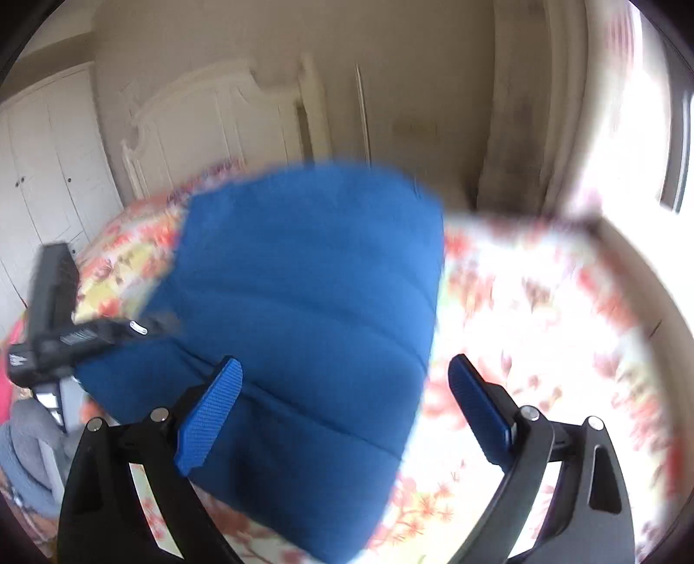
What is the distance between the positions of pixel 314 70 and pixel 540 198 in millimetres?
881

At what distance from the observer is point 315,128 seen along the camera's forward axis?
0.908 metres

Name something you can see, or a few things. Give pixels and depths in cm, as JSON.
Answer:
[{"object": "bed", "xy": [542, 312], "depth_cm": 27.3}, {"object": "blue quilted jacket", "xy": [304, 312], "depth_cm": 17.1}]

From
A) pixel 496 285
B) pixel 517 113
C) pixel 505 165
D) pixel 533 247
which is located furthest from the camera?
pixel 505 165

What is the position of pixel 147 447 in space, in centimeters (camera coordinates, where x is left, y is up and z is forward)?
(5.5, -4.4, 4.9)

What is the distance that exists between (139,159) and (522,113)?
2001 mm

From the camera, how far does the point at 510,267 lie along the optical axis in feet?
1.139

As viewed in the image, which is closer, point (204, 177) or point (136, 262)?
point (136, 262)

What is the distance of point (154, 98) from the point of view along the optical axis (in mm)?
926

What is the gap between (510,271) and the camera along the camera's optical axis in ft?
1.112

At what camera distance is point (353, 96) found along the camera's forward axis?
83.2 centimetres

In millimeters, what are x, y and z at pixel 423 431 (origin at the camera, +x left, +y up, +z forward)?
(-63, -118, 191)

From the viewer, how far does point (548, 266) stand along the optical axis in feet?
1.108

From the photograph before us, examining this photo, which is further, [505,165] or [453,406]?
[505,165]

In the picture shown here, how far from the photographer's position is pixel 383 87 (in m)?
0.784

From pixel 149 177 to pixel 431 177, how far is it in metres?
1.653

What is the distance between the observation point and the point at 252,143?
1.017 m

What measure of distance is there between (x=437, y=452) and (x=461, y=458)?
0.022 m
